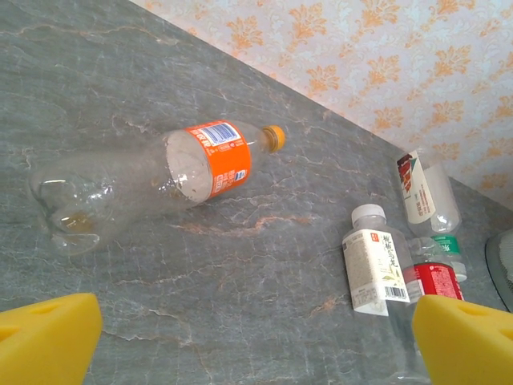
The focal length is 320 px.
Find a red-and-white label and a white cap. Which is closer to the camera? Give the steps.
Red-and-white label: at (223, 143), depth ≈ 28.4 cm
White cap: at (364, 210), depth ≈ 39.1 cm
Depths: 28.4 < 39.1
Answer: red-and-white label
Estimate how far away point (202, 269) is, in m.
0.29
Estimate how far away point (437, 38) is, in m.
0.44
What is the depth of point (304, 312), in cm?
31.6
